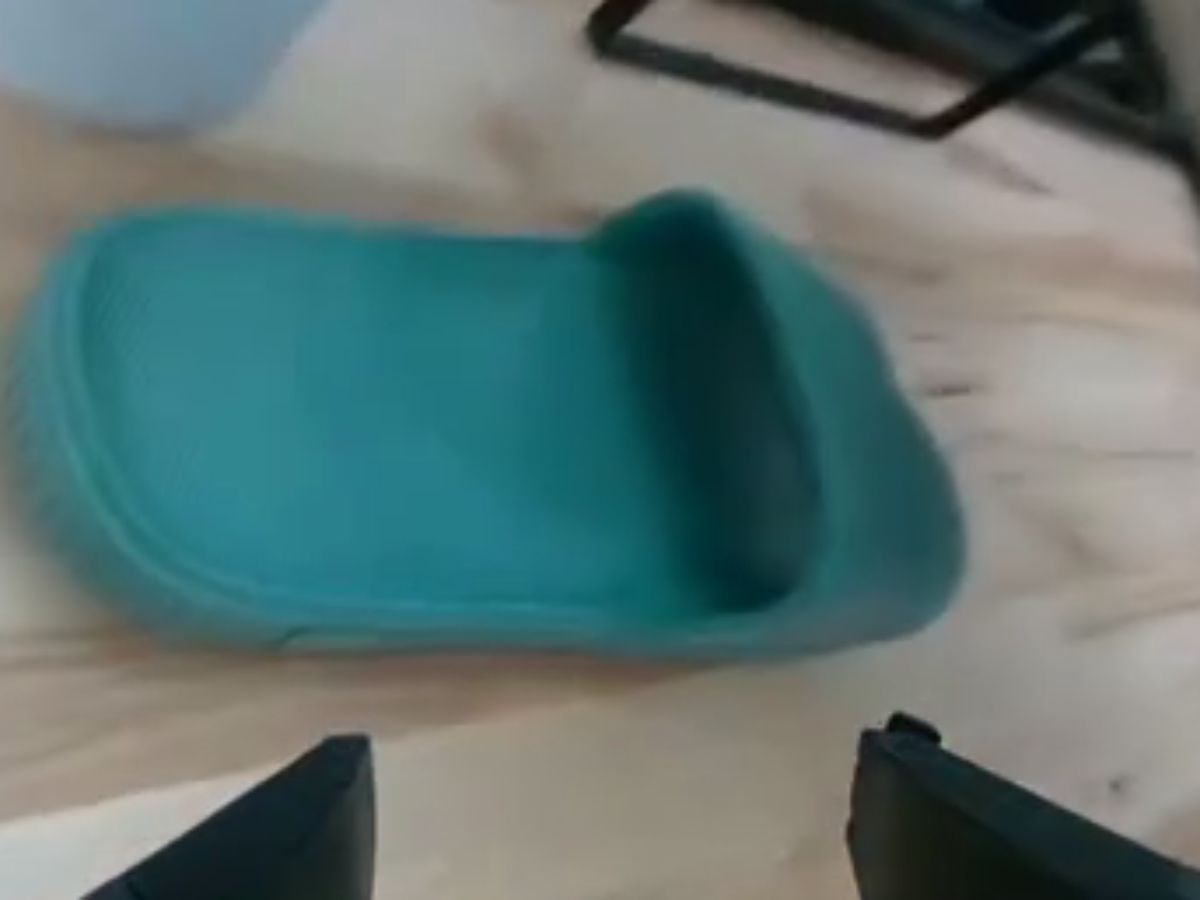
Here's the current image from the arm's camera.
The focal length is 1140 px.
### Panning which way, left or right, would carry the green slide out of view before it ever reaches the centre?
Right

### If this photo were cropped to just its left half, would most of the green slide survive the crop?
Yes

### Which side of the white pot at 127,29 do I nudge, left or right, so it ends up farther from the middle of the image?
Right

